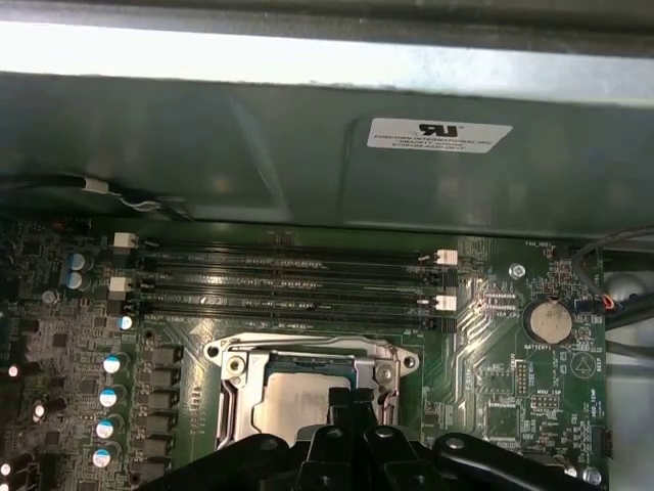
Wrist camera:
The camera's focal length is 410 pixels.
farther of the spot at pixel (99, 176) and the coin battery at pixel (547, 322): the coin battery at pixel (547, 322)
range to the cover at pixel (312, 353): 7.5 inches
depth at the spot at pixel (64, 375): 7.6 inches
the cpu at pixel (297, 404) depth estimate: 7.2 inches
